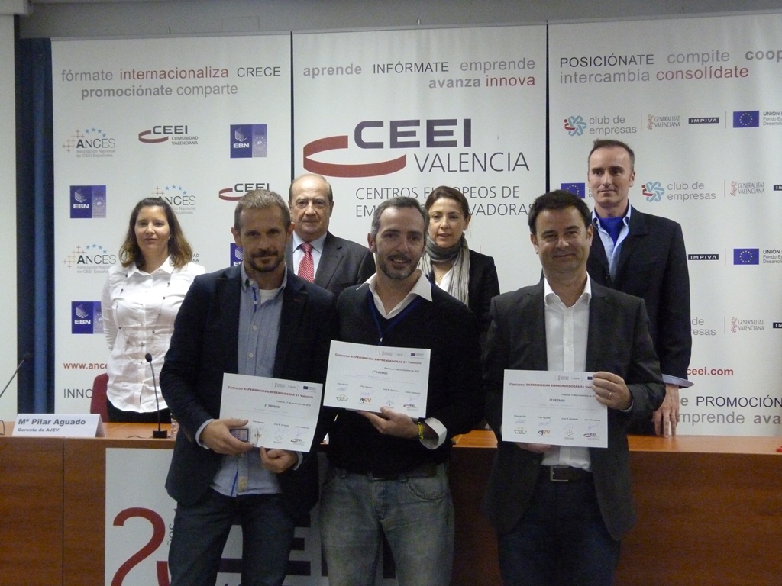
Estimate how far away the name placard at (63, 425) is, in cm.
404.0
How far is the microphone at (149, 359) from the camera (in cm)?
404.0
